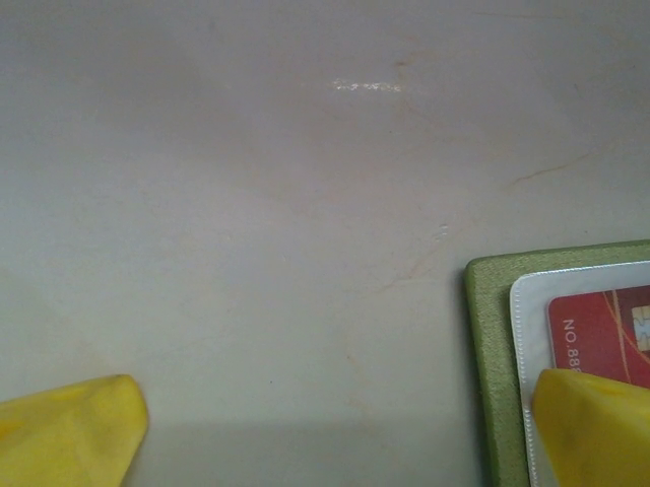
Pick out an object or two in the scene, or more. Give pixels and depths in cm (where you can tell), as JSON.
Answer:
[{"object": "card holder", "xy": [485, 335], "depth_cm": 10.1}, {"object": "red card", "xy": [599, 325], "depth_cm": 10.3}, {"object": "clear sleeve", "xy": [526, 335]}]

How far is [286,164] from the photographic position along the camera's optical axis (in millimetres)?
102

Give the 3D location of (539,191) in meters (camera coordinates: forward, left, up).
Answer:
(0.110, -0.059, 0.014)

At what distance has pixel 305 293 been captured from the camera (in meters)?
0.100

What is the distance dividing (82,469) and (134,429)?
0.017m

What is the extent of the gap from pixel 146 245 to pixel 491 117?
3.81 inches

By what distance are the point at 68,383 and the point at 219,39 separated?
91 millimetres

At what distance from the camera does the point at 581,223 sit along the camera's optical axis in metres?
0.111

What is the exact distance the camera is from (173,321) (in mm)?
95

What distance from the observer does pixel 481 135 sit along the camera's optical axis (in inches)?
4.30

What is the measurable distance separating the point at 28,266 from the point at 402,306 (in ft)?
0.296

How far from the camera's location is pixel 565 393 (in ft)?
0.265

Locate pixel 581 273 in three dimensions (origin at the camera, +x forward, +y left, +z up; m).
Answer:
(0.104, -0.067, -0.008)

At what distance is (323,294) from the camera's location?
0.329 feet

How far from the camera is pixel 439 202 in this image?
0.106 metres
